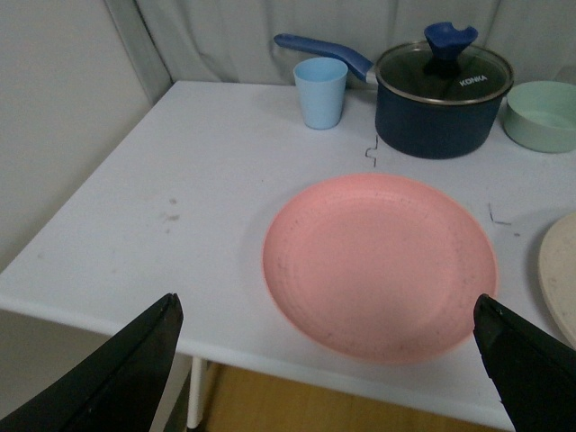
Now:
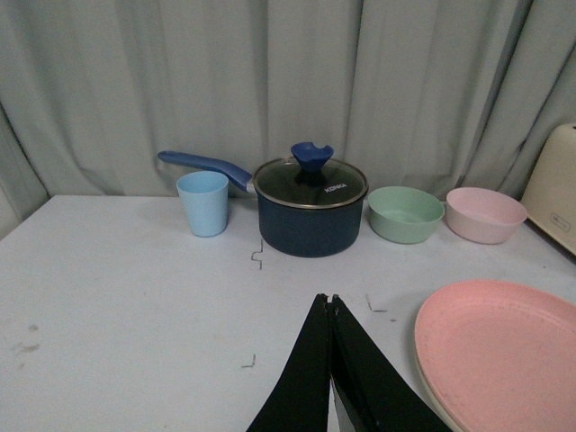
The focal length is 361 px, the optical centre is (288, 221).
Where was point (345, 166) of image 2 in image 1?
[485, 53]
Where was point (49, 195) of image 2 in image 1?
[173, 81]
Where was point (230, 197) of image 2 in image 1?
[347, 88]
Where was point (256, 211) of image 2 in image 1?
[373, 105]
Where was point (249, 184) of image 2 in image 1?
[370, 73]
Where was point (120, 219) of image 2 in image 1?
[236, 106]
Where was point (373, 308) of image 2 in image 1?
[494, 219]
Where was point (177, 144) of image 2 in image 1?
[295, 26]
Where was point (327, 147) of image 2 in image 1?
[469, 28]
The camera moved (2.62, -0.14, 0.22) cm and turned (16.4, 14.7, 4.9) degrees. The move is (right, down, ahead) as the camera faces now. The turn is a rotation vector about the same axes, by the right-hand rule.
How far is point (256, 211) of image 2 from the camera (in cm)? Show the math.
Same point in image 1: (373, 105)
Lens distortion: small
Without the rotation = (373, 105) rotated by (-16.4, -14.7, -4.9) degrees = (271, 211)
Shift in x = 271 - 256 = 15 px
Pixels from centre = 271 - 288 = -17 px
Depth = (focal length · move right - pixels from centre · move ahead) / shift = (361 · 2.62 - (-17) · 0.22) / 15 = (945.82 - (-3.74)) / 15 = 949.56 / 15 = 63.3 cm
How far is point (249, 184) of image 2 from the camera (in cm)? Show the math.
Same point in image 1: (370, 73)
Lens distortion: small
Without the rotation = (370, 73) rotated by (-16.4, -14.7, -4.9) degrees = (266, 184)
Shift in x = 266 - 249 = 17 px
Pixels from centre = 266 - 288 = -22 px
Depth = (focal length · move right - pixels from centre · move ahead) / shift = (361 · 2.62 - (-22) · 0.22) / 17 = (945.82 - (-4.84)) / 17 = 950.66 / 17 = 55.9 cm
